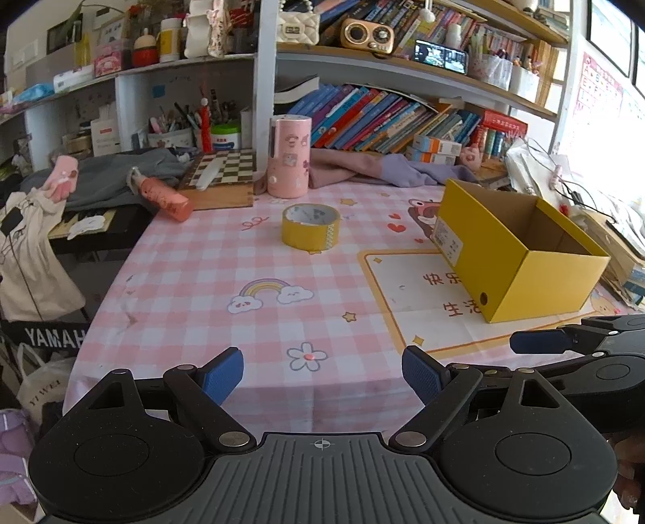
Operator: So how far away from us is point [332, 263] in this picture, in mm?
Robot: 426
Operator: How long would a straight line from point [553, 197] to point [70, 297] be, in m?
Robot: 1.210
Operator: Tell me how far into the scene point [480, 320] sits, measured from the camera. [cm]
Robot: 35.8
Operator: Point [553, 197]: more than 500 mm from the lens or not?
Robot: Yep
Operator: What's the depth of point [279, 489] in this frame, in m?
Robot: 0.045
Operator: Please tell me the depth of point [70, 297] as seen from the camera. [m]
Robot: 0.482
